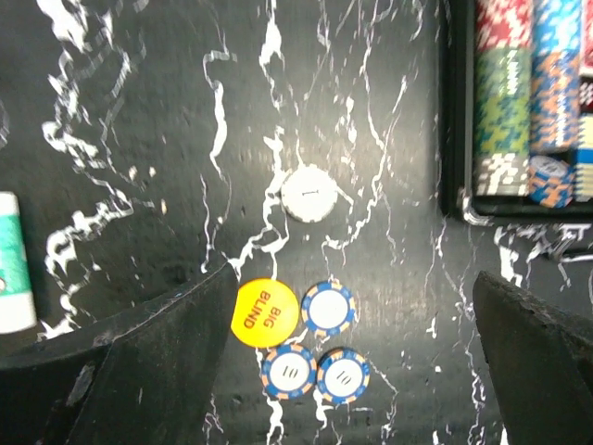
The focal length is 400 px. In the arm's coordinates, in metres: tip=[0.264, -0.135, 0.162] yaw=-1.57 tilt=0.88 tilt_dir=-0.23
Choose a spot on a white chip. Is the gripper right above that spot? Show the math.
White chip: pixel (309, 193)
Spot straight below the gripper: (299, 245)
Gap right in the picture ≈ 0.005 m
Gap up in the picture ≈ 0.037 m
Picture right, in the arm's axes = (cos(yaw), sin(yaw)) = (cos(-1.57), sin(-1.57)) = (0.001, -1.000)
Picture up, in the arm's axes = (-sin(yaw), cos(yaw)) = (1.000, 0.001)
Move = gap right × picture right + gap up × picture up = 0.005 × (0.001, -1.000) + 0.037 × (1.000, 0.001) = (0.037, -0.005) m
Goal = tip + move = (0.264, -0.135) + (0.037, -0.005) = (0.301, -0.140) m
Distance to move = √(0.037² + (-0.005)²) = 0.037 m
Lined up (within 0.02 m)? 0.037 ≥ 0.02, so no
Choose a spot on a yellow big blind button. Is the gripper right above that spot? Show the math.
Yellow big blind button: pixel (266, 311)
Spot straight below the gripper: (299, 245)
Gap right in the picture ≈ -0.024 m
Gap up in the picture ≈ -0.046 m
Picture right, in the arm's axes = (cos(yaw), sin(yaw)) = (cos(-1.57), sin(-1.57)) = (0.001, -1.000)
Picture up, in the arm's axes = (-sin(yaw), cos(yaw)) = (1.000, 0.001)
Move = gap right × picture right + gap up × picture up = -0.024 × (0.001, -1.000) + (-0.046) × (1.000, 0.001) = (-0.046, 0.024) m
Goal = tip + move = (0.264, -0.135) + (-0.046, 0.024) = (0.218, -0.111) m
Distance to move = √((-0.046)² + 0.024²) = 0.052 m
Lined up (within 0.02 m)? 0.052 ≥ 0.02, so no
